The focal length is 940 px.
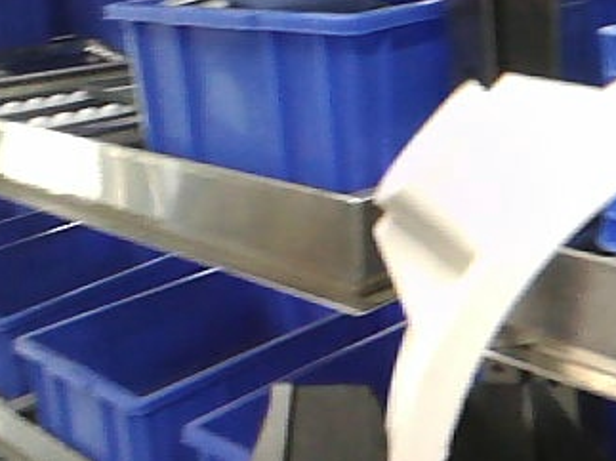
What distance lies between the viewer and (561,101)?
0.096 meters

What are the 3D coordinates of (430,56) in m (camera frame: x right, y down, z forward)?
(0.109, -0.156, 0.840)

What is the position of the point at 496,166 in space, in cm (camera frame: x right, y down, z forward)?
(1.9, -0.7, 9.6)

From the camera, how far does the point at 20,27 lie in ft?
6.244

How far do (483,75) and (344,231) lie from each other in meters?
0.179

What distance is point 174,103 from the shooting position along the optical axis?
0.990 metres

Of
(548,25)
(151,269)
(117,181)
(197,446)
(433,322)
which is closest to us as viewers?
(433,322)

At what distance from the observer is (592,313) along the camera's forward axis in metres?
0.680

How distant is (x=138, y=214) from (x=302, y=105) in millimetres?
272

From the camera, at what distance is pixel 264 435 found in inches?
4.09

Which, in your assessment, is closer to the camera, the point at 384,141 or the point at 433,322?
the point at 433,322

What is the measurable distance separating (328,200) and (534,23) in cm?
22.8

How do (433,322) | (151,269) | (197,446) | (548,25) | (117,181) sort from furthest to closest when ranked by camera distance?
(151,269) > (197,446) > (117,181) > (548,25) > (433,322)

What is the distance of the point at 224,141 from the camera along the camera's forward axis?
94.8 cm

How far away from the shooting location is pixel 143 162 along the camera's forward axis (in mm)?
1005

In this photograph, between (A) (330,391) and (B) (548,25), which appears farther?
(B) (548,25)

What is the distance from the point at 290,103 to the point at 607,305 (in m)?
0.341

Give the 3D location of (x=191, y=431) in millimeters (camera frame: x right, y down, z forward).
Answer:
(-154, 272, 1320)

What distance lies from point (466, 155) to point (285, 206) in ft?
2.493

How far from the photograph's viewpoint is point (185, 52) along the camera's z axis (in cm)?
94.9

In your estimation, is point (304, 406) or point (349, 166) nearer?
point (304, 406)

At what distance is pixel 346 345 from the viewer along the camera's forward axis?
5.232 feet
